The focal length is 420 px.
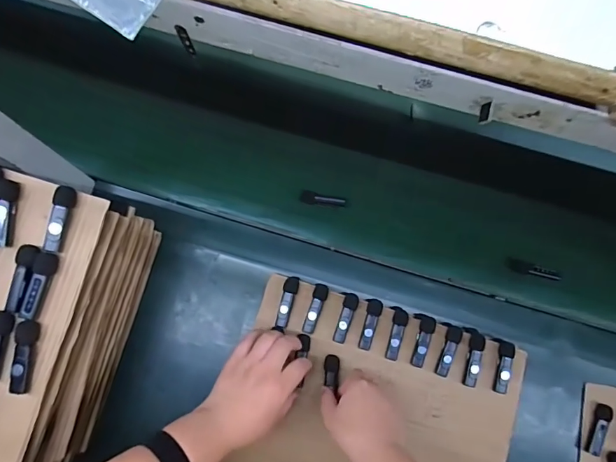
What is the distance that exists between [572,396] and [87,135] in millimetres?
779

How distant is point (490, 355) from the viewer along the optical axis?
1.783 feet

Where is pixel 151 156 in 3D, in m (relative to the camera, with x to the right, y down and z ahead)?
(-0.259, -0.123, 0.700)

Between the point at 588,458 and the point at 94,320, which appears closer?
the point at 94,320

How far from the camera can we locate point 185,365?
0.564m

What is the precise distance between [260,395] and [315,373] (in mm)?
116

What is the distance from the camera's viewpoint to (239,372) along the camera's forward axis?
468mm

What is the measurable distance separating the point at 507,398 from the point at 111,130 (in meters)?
0.685

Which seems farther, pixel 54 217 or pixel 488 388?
pixel 488 388

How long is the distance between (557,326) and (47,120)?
0.776m

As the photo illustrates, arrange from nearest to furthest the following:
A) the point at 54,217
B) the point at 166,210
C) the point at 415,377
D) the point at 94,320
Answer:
the point at 54,217
the point at 94,320
the point at 415,377
the point at 166,210

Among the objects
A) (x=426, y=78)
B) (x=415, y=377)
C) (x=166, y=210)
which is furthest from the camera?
(x=166, y=210)

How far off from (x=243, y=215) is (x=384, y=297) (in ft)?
0.781

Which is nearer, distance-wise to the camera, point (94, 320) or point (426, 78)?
point (426, 78)

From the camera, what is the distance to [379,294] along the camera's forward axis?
596mm

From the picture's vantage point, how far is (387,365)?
1.770 feet

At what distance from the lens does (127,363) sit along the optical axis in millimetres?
568

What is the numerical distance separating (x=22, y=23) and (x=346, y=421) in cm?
59.8

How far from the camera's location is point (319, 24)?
0.575ft

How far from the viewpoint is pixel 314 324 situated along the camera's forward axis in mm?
547

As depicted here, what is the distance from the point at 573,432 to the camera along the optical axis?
0.555 metres

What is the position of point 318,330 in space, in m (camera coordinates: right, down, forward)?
(0.014, 0.129, 0.550)

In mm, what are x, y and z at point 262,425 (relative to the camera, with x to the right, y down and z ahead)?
(-48, 203, 441)
